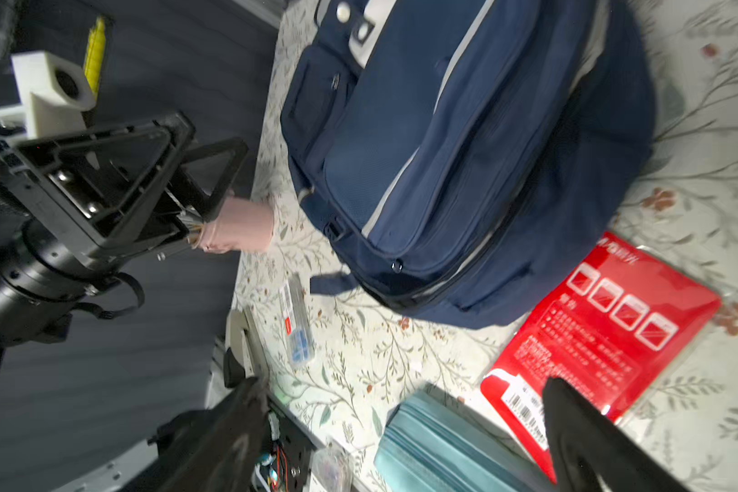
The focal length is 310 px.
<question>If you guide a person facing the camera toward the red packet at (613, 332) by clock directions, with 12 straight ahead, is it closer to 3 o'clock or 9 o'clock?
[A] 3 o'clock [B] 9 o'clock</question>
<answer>B</answer>
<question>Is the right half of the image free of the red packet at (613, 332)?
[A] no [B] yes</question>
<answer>A</answer>
